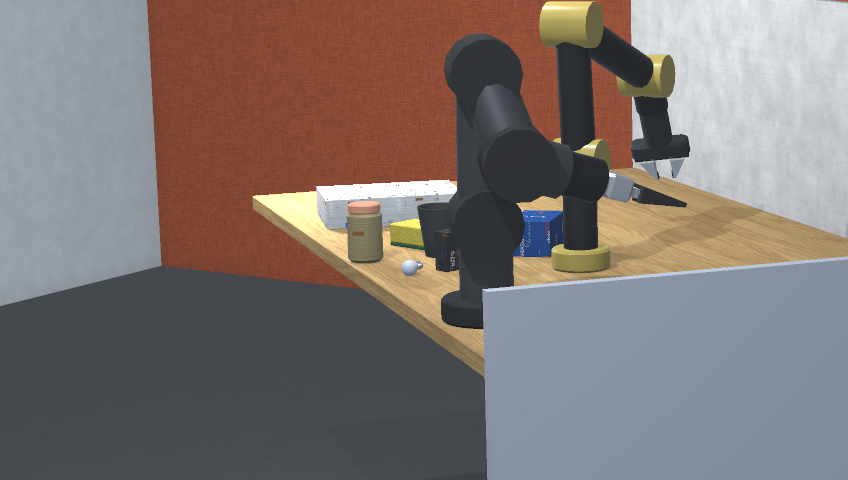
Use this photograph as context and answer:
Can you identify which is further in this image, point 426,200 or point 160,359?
point 160,359

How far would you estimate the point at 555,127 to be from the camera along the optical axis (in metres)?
6.26

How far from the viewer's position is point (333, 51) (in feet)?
22.07

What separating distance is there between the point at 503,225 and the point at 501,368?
0.913 ft

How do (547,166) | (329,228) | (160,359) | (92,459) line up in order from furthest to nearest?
(160,359) → (92,459) → (329,228) → (547,166)

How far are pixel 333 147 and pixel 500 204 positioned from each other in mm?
3950

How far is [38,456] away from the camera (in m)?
4.92

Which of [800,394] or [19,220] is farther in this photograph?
[19,220]

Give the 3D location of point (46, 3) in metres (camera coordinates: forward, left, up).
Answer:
(6.787, 1.282, 0.803)

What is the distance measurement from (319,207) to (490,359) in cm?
127.2

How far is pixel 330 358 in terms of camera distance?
584.1 cm

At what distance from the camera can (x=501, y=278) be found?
2917mm

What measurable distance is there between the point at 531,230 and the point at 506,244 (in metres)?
0.55

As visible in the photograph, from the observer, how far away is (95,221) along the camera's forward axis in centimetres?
706.0

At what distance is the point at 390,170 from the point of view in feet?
21.88

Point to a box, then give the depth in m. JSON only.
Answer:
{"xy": [540, 233], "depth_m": 3.423}

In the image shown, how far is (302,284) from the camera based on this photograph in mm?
6932

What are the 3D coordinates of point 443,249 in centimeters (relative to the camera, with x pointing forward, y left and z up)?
(332.2, -3.2, -1.6)
